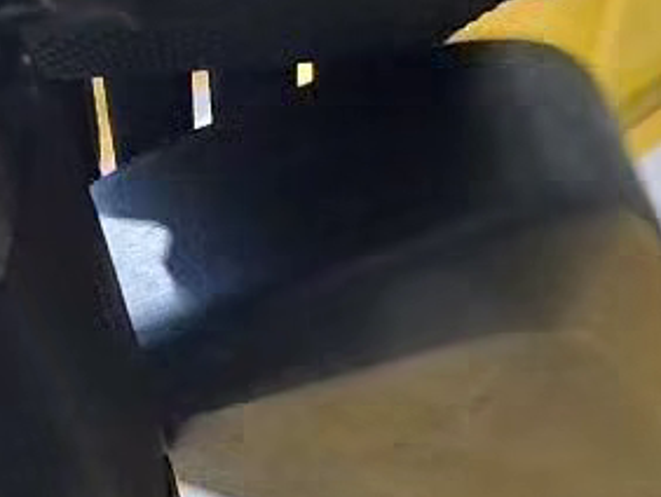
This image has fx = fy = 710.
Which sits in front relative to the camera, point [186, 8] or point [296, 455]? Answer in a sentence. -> Comparing point [186, 8] and point [296, 455], the smaller distance from the camera belongs to point [186, 8].
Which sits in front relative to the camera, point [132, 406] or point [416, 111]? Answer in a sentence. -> Comparing point [132, 406] and point [416, 111], the smaller distance from the camera belongs to point [132, 406].
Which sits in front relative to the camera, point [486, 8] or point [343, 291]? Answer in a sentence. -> Comparing point [486, 8] and point [343, 291], the smaller distance from the camera belongs to point [486, 8].
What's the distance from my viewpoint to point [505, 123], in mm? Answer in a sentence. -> The photo places point [505, 123] at a depth of 117 mm.
